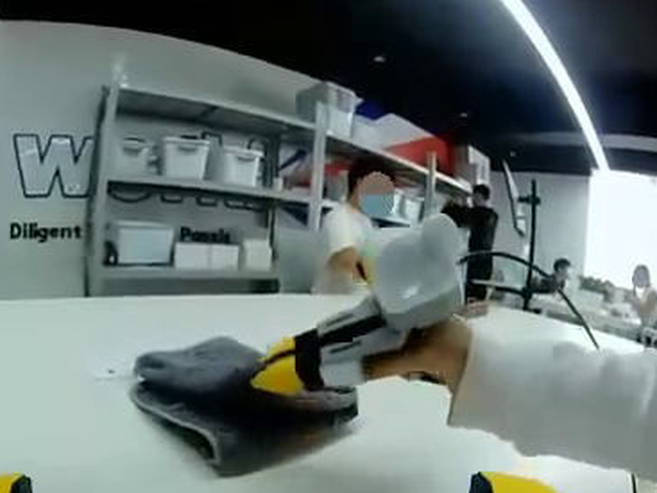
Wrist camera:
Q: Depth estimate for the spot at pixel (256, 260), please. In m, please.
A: 2.8 m
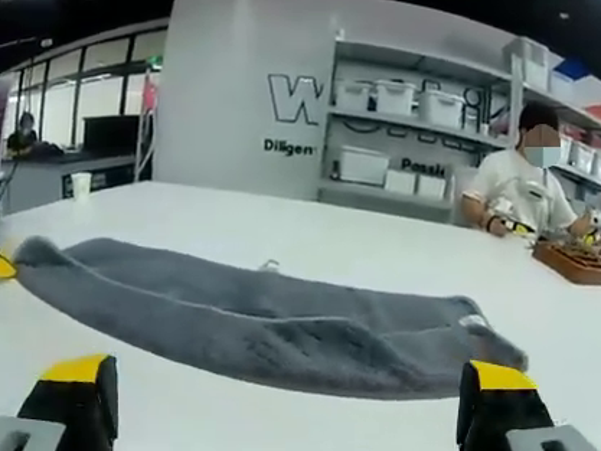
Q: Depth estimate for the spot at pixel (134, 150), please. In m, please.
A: 2.9 m
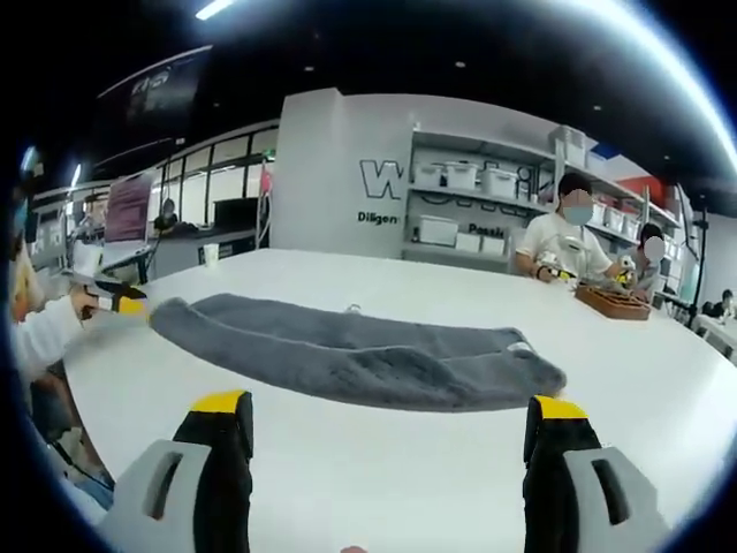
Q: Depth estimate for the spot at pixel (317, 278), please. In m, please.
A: 0.8 m
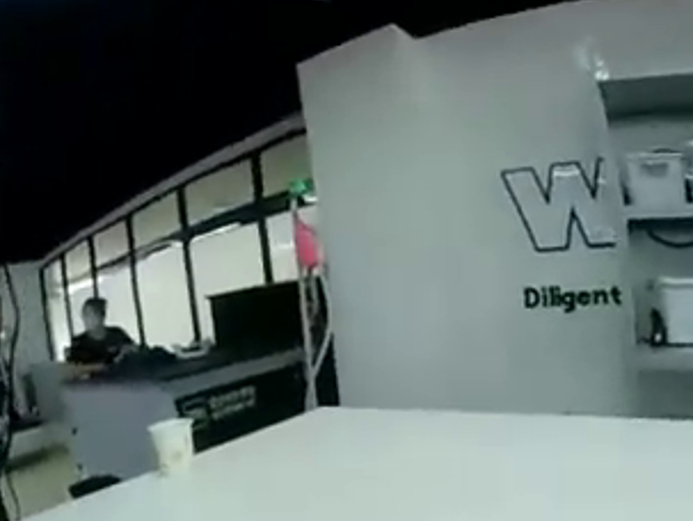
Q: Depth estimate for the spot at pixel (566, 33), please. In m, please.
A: 2.3 m
